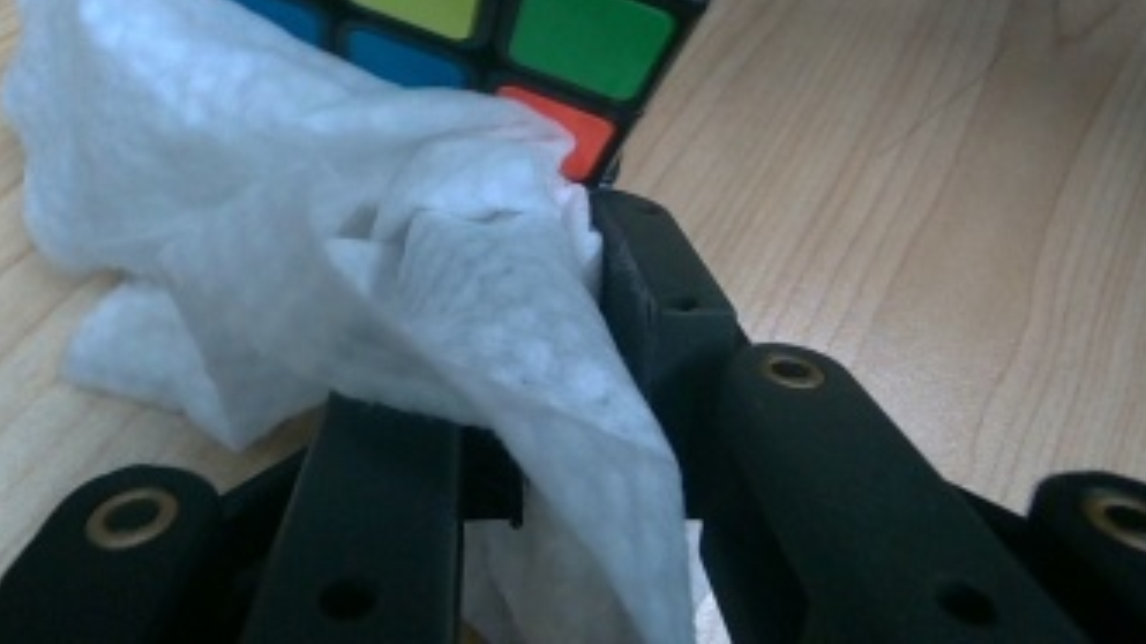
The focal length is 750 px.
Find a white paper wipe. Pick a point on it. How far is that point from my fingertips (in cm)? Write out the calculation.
Where the fingertips would meet: at (549, 272), depth ≈ 11.2 cm
White paper wipe: at (337, 219), depth ≈ 7.8 cm
Forward = object depth - fingertip depth = 7.8 - 11.2 = -3.4 cm
Right of the fingertips ≈ -2.5 cm
Down from the fingertips ≈ -0.7 cm
Straight-line distance = √(forward² + right² + down²) = √((-3.4)² + (-2.5)² + (-0.7)²) = 4.3 cm
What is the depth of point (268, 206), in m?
0.08
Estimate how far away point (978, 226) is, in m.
0.13
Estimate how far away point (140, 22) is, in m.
0.08
